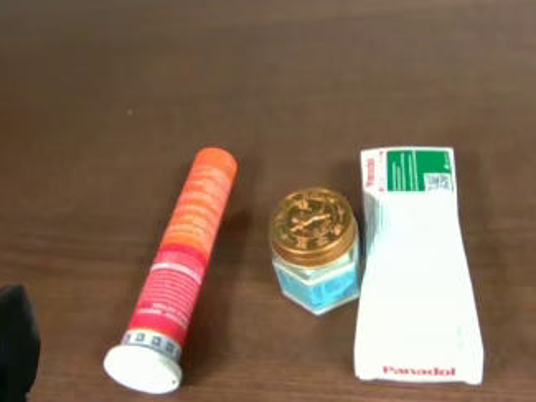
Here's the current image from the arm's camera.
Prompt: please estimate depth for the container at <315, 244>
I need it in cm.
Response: 23.6 cm

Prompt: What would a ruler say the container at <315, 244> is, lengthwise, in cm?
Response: 6.1 cm

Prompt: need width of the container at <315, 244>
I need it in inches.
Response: 1.6 in

